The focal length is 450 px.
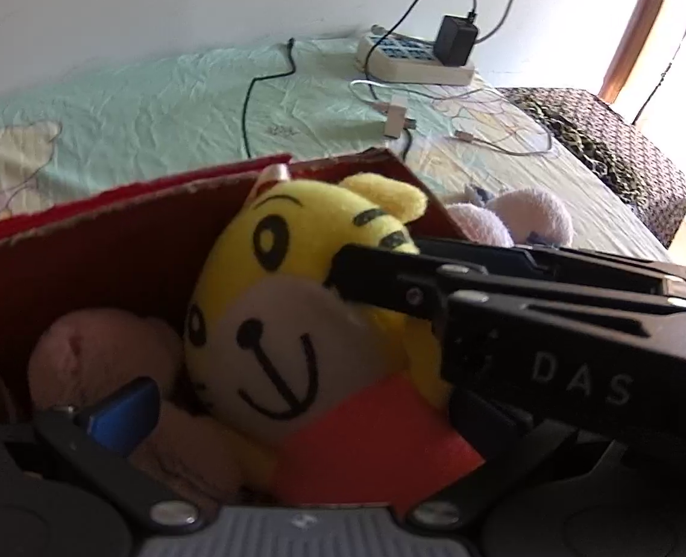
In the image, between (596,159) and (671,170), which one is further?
(671,170)

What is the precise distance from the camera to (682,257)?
1.902 m

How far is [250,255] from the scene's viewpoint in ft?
0.528

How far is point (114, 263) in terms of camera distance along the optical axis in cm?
17.3

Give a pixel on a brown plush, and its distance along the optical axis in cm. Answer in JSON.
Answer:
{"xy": [95, 349], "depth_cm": 14.5}

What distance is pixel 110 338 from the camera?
0.495ft

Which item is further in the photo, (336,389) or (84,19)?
(84,19)

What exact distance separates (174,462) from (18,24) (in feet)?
1.697

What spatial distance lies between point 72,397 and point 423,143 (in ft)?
1.405

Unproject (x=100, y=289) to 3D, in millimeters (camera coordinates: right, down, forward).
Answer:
(-106, 5, 177)

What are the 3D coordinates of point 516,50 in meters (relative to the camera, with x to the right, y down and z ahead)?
(0.408, -0.518, 0.885)

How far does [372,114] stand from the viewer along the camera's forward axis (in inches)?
19.23

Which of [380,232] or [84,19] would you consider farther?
[84,19]

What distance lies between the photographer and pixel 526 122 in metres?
0.577

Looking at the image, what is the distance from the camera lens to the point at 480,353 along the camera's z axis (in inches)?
3.43

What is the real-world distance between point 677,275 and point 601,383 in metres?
0.091

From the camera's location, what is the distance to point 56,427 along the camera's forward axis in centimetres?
7.7

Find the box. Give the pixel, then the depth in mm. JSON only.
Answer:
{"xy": [53, 234], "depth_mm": 146}

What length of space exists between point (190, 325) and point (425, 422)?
99 millimetres
